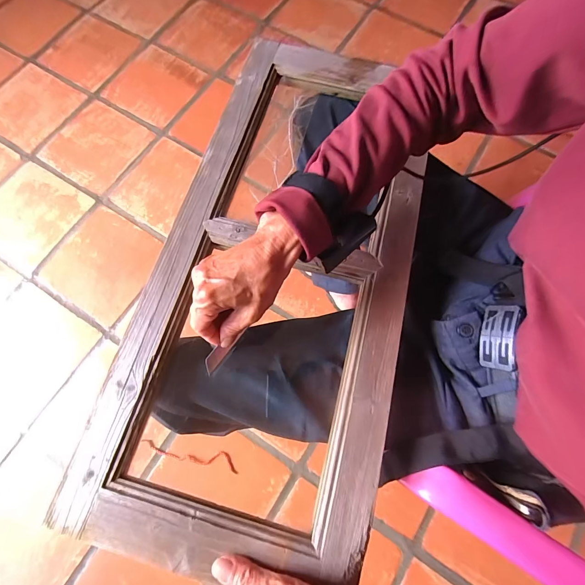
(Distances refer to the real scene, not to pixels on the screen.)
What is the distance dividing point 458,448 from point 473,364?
9.4 cm

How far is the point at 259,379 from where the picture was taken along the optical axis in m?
0.359

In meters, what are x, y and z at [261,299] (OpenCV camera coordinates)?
(-0.029, 0.007, 0.284)

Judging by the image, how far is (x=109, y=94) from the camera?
1.074 metres

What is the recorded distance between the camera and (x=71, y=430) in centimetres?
76.6

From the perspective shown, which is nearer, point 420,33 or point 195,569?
point 195,569

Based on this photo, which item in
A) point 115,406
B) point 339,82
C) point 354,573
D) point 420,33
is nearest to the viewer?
point 354,573

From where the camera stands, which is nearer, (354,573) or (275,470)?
(354,573)

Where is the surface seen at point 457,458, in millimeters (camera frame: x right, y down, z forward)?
(164, 166, 321)

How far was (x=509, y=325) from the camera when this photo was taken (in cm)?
34.1

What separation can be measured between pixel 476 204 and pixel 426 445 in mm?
333

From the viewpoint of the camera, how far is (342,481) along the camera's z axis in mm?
300

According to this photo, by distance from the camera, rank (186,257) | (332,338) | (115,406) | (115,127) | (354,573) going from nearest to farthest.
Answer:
1. (354,573)
2. (115,406)
3. (186,257)
4. (332,338)
5. (115,127)

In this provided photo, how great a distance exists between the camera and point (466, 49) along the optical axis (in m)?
0.269

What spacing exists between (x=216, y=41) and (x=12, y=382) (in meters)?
1.311

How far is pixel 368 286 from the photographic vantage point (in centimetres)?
37.5

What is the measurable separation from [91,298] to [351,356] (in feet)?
2.670

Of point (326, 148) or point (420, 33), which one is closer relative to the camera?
point (326, 148)

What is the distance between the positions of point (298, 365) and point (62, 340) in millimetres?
776

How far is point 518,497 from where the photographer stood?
309 mm

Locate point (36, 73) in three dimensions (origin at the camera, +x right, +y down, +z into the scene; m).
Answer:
(-0.912, -0.779, 1.097)

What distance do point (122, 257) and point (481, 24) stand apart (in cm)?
91.9

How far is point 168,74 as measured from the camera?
110.1cm
